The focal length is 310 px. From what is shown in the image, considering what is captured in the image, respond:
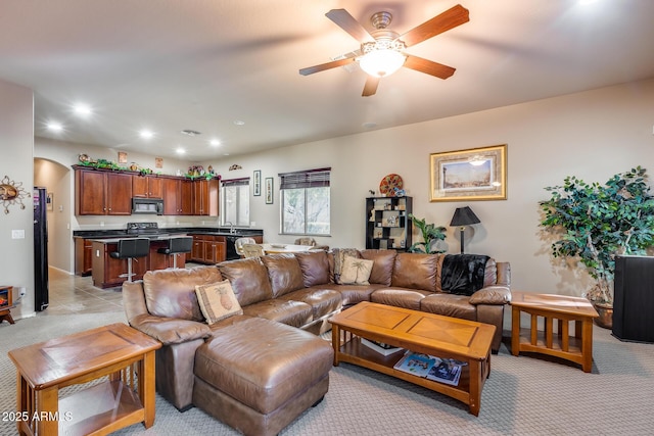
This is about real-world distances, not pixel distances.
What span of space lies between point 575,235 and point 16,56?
647cm

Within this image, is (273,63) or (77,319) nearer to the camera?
(273,63)

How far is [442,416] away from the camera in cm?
211

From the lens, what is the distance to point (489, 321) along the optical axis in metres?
3.04

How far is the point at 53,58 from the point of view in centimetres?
317

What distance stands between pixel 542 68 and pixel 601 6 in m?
1.04

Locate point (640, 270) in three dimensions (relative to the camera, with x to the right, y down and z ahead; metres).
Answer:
(3.28, 0.55, 3.29)

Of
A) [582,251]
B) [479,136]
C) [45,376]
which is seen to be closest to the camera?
[45,376]

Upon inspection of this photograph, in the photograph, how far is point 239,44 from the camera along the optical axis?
2916mm

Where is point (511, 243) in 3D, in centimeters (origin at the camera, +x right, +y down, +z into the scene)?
(268, 37, 457)

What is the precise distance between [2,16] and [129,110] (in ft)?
7.41

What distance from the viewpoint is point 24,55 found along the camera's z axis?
123 inches

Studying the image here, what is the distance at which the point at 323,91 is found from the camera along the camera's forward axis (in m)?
3.99

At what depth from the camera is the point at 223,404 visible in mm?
1939

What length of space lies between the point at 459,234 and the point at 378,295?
2028 mm

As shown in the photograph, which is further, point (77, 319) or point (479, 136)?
point (479, 136)

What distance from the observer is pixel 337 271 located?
4340 mm

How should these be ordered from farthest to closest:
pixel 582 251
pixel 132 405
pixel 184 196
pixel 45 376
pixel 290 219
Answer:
pixel 184 196, pixel 290 219, pixel 582 251, pixel 132 405, pixel 45 376

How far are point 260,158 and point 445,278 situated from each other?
5.34 metres

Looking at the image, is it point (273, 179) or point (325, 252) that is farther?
point (273, 179)

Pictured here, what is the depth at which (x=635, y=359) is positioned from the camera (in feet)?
9.57

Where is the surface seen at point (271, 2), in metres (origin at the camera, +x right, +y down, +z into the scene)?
(-0.42, -1.61, 2.35)

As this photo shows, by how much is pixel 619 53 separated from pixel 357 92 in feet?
8.72
